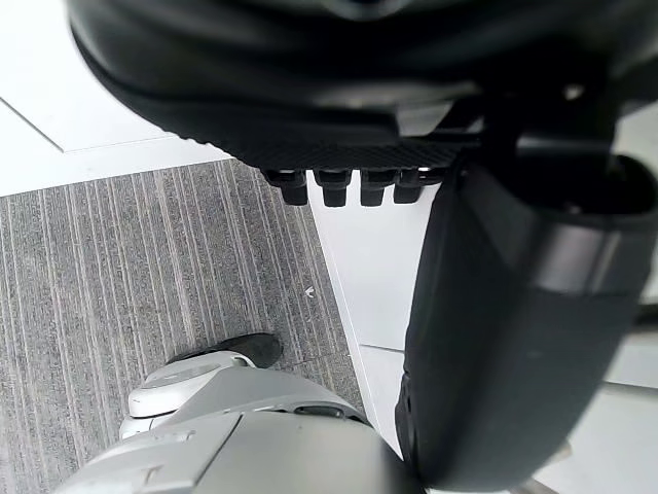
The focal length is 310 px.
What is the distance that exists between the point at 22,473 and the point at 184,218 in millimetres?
525

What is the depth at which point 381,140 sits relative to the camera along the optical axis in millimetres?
56

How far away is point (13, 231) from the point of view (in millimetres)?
588

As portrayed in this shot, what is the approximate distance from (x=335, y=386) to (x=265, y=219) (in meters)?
0.38

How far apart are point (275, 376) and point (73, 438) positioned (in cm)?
63.5

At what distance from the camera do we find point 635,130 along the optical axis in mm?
91

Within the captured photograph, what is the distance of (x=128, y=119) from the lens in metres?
0.49

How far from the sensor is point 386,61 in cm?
4.4

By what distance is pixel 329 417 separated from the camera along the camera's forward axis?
0.361 ft

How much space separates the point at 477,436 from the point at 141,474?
8.4 centimetres

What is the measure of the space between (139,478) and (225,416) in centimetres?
3.1

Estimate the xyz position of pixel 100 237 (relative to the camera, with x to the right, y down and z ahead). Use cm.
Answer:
(-48.3, -4.9, 60.9)

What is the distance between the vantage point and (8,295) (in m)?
0.57

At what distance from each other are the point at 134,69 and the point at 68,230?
2.480 ft

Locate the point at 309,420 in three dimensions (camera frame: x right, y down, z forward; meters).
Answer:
(-0.011, 0.053, 0.104)

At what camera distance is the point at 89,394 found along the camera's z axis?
55.6 cm

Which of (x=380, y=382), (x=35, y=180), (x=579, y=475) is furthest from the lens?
(x=35, y=180)

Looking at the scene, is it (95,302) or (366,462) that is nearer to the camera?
(366,462)

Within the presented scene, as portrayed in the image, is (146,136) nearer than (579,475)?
No

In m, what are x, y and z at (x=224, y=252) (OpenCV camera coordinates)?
(-0.248, -0.019, 0.639)

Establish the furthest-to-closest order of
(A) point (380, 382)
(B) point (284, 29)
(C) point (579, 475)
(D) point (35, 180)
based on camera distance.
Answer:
(D) point (35, 180)
(A) point (380, 382)
(C) point (579, 475)
(B) point (284, 29)

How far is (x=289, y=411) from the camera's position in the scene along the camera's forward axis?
116mm

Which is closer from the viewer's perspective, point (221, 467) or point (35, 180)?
point (221, 467)
